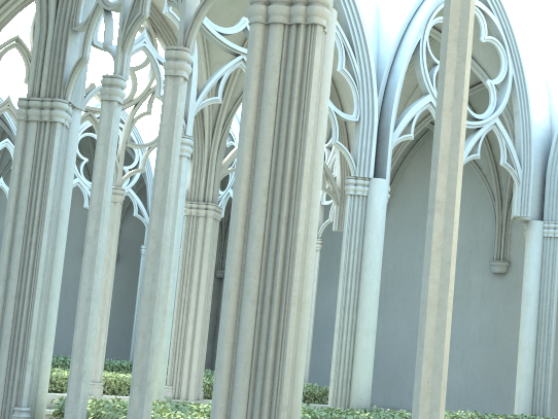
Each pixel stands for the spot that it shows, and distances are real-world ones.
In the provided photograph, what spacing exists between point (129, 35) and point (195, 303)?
7.95 metres

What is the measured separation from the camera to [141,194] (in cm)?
2991

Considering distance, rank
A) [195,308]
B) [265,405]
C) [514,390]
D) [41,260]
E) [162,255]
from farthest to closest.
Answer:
[514,390] > [195,308] > [41,260] > [162,255] > [265,405]

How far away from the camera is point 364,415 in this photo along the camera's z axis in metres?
11.2

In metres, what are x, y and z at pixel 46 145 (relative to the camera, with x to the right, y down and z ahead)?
(-2.46, -0.67, 9.97)

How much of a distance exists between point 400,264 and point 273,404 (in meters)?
18.4

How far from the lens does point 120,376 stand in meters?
15.8

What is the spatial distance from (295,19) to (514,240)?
15666 mm

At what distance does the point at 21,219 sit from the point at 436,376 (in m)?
6.31

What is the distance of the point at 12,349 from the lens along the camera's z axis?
9.69 m

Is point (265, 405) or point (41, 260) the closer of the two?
point (265, 405)

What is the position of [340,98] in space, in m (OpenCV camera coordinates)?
(1.24, -2.23, 18.42)

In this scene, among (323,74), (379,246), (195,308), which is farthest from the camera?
(195,308)

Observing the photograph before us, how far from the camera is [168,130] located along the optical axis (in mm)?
7720

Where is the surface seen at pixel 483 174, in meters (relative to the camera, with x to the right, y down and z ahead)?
(4.84, -0.83, 21.43)

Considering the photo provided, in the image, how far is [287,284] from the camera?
5949 millimetres

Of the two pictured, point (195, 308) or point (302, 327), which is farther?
point (195, 308)

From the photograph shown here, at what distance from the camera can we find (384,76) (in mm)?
13159

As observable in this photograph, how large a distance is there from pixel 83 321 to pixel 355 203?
16.6 feet

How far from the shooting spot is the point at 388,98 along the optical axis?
42.8 feet

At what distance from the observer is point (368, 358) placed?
12.2 metres

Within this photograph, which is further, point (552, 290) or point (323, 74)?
point (552, 290)

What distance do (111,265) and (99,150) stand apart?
6.93m
